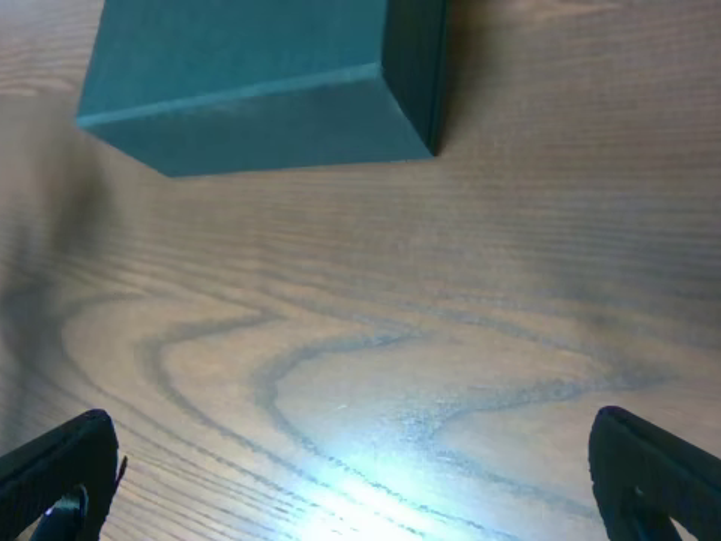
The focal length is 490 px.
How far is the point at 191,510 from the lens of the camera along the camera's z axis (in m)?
0.282

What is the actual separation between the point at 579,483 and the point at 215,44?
265 mm

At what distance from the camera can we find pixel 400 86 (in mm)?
220

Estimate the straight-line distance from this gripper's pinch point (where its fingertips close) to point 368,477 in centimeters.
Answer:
16.4

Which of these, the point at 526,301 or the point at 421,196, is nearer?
the point at 526,301

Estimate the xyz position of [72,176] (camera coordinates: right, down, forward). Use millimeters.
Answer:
(-248, -81, 410)

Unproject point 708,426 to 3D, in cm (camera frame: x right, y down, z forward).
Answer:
(13.5, 6.1, 19.3)

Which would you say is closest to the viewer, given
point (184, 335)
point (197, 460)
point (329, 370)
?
point (329, 370)

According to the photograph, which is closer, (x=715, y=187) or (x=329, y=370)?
(x=715, y=187)

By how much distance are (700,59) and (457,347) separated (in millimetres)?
174

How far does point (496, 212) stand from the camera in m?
0.248

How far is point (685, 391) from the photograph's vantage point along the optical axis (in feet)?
0.651

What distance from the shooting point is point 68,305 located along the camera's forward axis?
1.222 feet

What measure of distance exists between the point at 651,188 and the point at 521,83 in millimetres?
86

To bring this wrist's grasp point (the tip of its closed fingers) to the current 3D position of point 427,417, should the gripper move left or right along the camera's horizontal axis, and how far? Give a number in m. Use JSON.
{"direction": "right", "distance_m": 0.036}

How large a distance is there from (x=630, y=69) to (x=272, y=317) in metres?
0.228

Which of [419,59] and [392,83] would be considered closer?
[392,83]

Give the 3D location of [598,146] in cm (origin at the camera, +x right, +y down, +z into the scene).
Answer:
(11.4, -6.0, 23.6)

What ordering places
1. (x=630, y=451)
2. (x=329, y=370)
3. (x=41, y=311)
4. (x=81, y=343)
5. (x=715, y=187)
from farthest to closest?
(x=41, y=311) > (x=81, y=343) > (x=329, y=370) > (x=715, y=187) > (x=630, y=451)

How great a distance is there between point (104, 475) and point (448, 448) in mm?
172

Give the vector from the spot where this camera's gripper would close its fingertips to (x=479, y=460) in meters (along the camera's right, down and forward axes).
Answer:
(0.058, 0.052, 0.129)

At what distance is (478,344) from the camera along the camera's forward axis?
23.6 centimetres

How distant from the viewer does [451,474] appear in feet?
0.748

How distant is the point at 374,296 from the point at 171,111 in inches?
5.72

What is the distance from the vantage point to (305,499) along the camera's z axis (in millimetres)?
255

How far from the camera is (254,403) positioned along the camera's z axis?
28.2cm

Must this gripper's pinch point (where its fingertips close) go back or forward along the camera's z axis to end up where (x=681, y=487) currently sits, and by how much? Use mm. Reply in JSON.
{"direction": "back", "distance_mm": 26}
